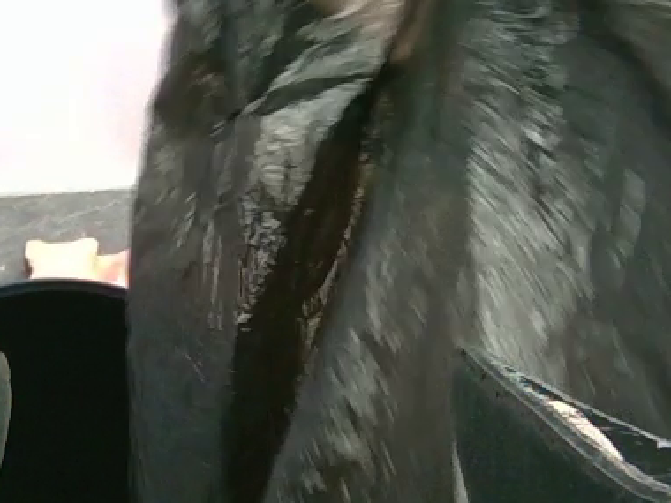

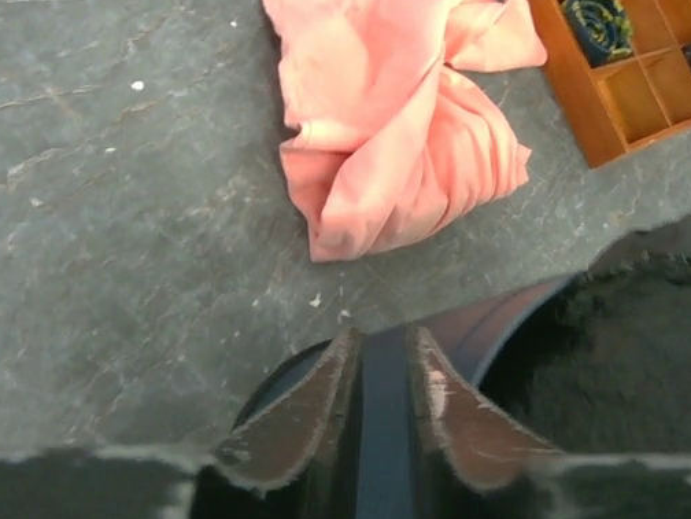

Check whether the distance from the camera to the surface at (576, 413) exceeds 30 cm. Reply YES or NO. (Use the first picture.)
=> NO
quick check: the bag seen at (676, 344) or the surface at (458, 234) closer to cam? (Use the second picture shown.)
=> the bag seen at (676, 344)
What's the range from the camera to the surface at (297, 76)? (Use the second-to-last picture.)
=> 20.6 cm
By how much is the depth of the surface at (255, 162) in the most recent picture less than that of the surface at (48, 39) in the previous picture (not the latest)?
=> 37.3 cm
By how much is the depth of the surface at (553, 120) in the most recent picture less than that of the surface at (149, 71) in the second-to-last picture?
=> 35.6 cm
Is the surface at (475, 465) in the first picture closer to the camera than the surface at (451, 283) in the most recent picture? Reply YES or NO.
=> YES
